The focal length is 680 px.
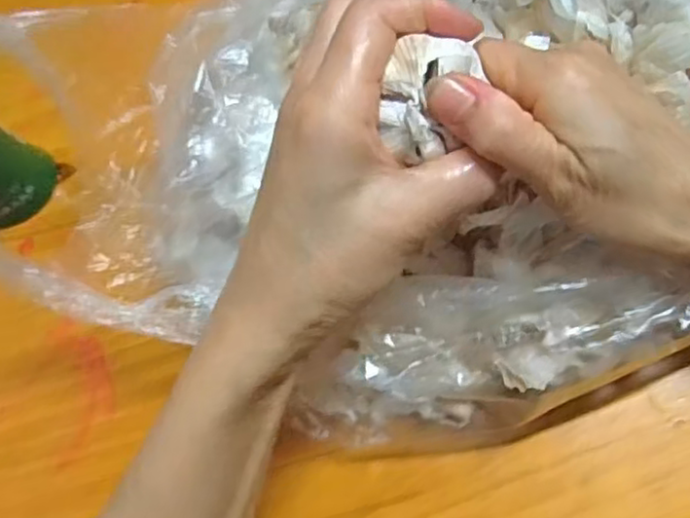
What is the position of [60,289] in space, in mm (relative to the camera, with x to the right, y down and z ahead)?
(-108, 9, 296)

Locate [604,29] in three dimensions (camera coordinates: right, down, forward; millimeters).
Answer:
(123, -109, 296)

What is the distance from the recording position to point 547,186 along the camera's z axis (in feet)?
0.725

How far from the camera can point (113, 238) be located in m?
0.319

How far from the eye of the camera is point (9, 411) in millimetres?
364

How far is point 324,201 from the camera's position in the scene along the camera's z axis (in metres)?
0.223

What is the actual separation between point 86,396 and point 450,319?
7.07 inches

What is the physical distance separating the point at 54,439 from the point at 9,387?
1.43 inches

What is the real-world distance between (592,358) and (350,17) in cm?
16.2

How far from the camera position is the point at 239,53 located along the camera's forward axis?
0.995 feet

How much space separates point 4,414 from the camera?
0.364m

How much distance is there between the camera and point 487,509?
297mm

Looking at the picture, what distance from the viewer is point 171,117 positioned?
299 mm

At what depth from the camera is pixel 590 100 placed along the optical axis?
213 mm

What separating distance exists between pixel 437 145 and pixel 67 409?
0.229m

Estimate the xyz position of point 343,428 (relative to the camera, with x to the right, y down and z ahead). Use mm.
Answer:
(3, 69, 304)
